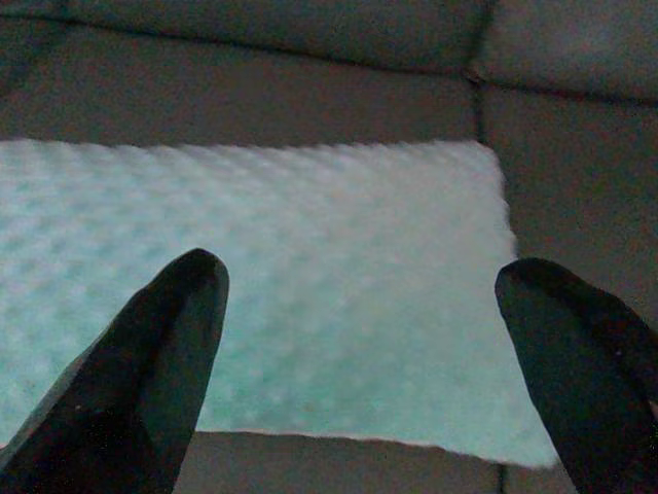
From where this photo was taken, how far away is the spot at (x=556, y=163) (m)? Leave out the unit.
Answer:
0.38
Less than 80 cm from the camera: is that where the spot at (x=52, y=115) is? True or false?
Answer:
true
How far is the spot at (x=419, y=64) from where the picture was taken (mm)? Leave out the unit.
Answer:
460
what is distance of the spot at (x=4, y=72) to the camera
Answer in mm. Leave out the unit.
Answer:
411
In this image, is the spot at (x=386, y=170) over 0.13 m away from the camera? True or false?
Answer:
true
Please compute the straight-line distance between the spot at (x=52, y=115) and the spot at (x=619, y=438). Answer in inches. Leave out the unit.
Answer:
18
